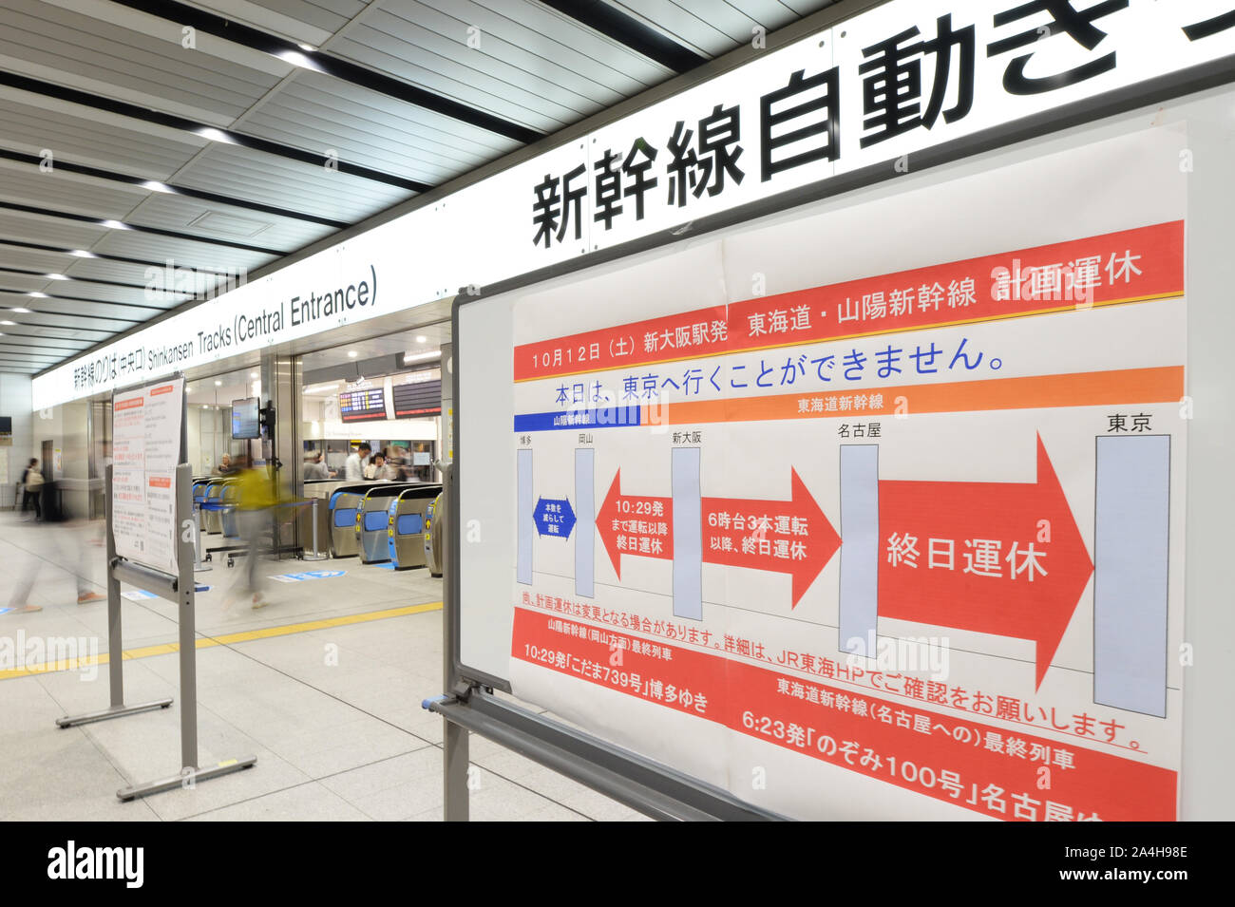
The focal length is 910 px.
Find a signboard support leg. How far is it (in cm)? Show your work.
Position in the image: (448, 672)
Edges: (444, 465), (456, 821)
Size in the image = √((456 − 444)² + (821 − 465)²) = 356 px
Physical size ≈ 95.0 cm
Depth = focal length × physical size / size in the image = 910 × 95.0 / 356 = 242.8 cm
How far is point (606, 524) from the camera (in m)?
2.09
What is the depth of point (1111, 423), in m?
1.46
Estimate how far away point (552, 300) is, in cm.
222.0
